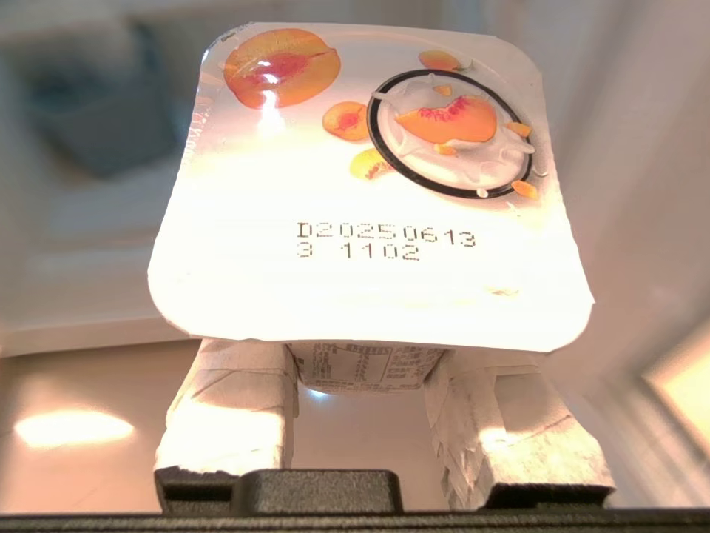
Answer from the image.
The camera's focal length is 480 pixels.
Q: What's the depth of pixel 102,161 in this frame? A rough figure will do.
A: 35 centimeters.
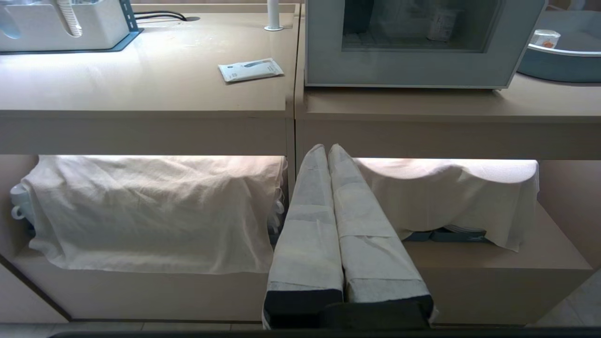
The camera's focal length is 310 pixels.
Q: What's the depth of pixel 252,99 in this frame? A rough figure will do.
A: 55 centimeters.
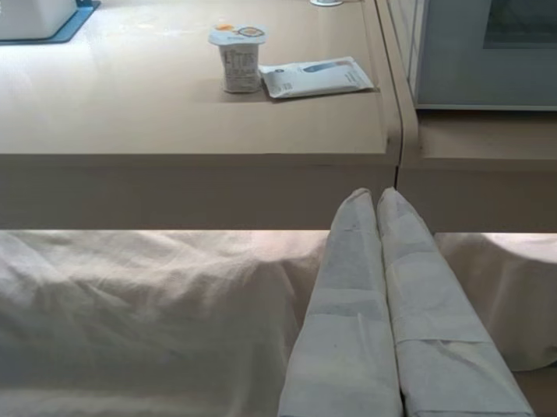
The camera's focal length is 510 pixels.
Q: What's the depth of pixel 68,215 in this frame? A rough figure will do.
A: 56 centimeters.
